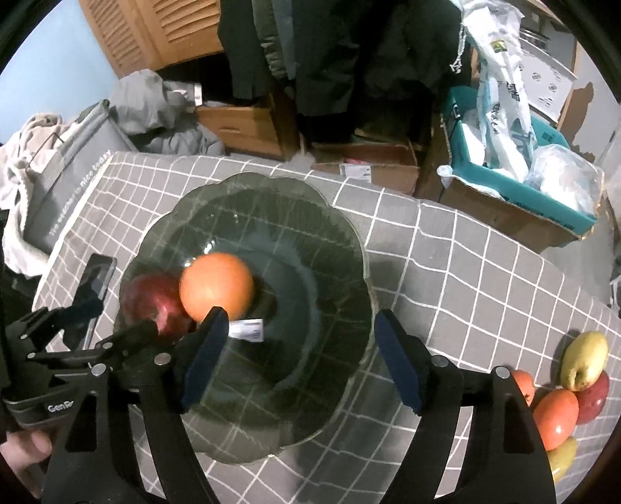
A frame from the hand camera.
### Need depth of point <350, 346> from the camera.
Approximately 16.8 centimetres

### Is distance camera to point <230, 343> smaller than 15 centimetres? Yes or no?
No

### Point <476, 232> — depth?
Approximately 18.4 centimetres

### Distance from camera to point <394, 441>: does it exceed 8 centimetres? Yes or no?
Yes

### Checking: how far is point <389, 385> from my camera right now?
Approximately 14.6 centimetres

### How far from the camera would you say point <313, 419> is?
Approximately 14.5 centimetres

